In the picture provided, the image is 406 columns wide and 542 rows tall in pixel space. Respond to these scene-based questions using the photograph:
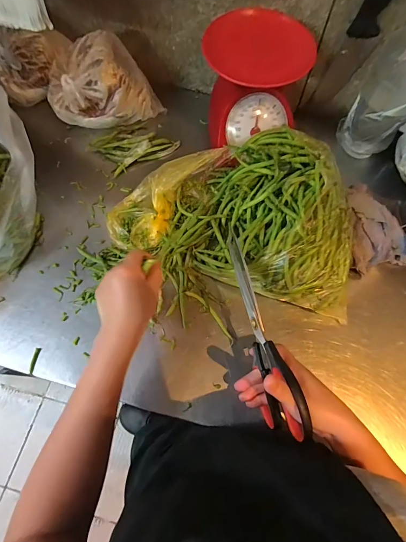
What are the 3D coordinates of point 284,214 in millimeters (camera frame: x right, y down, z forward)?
(109, -75, 405)

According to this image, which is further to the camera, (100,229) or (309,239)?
(100,229)

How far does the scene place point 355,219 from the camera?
469 millimetres

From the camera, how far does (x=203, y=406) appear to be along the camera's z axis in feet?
1.36

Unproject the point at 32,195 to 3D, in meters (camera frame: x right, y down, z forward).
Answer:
(-0.254, -0.113, 0.463)

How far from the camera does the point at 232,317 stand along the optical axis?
0.46 m

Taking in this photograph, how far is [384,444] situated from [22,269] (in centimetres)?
59.9

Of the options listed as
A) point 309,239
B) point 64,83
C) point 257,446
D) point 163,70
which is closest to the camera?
point 257,446

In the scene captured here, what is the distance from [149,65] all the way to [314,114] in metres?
0.34

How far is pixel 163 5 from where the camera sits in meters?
0.52

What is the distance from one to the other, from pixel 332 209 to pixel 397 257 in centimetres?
18.4

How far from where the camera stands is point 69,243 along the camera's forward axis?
502 mm

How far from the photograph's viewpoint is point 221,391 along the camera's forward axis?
1.382 feet

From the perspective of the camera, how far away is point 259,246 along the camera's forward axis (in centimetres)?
42.3

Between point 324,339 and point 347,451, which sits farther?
point 324,339

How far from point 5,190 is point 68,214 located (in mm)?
113

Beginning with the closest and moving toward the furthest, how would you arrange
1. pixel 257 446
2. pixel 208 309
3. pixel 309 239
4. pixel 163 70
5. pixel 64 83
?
pixel 257 446 → pixel 309 239 → pixel 208 309 → pixel 64 83 → pixel 163 70

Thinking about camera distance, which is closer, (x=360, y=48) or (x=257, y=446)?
(x=257, y=446)

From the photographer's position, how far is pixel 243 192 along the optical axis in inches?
18.24

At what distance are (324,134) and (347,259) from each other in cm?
33.3

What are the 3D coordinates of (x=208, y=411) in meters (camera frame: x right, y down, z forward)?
(0.008, 0.189, 0.413)

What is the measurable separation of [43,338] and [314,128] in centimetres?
62.4

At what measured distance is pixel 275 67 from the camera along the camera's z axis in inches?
17.80
